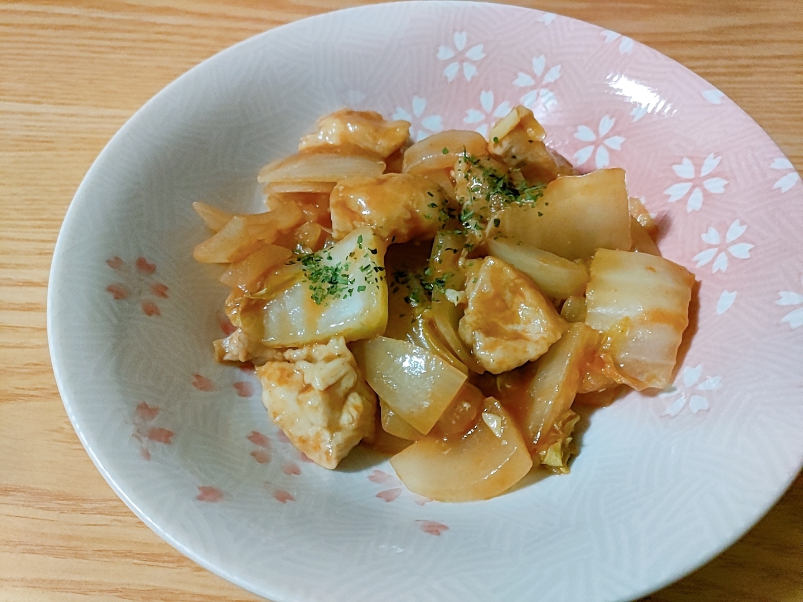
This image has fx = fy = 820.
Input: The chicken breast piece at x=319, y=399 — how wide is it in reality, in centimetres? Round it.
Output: I'd estimate 3 centimetres.
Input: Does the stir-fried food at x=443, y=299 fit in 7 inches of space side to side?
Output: yep
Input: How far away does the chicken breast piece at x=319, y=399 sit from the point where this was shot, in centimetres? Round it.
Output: It's about 23 centimetres away.
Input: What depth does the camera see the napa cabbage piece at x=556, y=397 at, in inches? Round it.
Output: It's roughly 9 inches from the lens.
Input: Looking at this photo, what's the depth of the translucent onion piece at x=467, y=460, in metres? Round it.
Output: Approximately 0.22 metres.
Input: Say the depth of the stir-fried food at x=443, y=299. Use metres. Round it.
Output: It's about 0.24 metres away.
